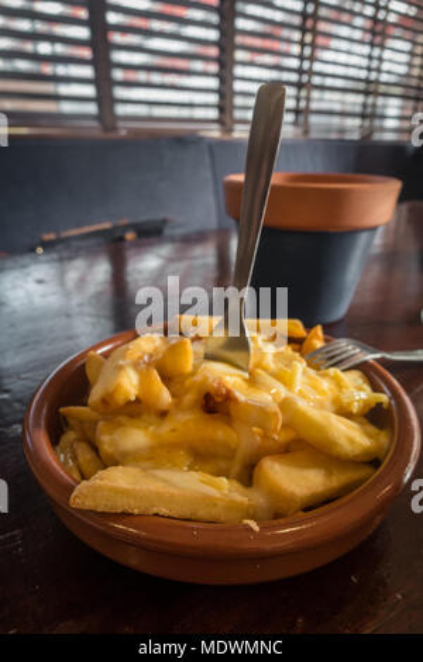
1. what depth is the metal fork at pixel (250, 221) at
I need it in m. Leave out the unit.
0.287
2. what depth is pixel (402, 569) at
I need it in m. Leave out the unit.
0.235
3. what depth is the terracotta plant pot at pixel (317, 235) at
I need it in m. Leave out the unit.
0.394
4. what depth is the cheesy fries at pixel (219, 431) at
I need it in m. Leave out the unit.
0.251
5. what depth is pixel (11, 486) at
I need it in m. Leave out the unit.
0.269
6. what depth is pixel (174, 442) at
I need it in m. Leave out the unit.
0.250
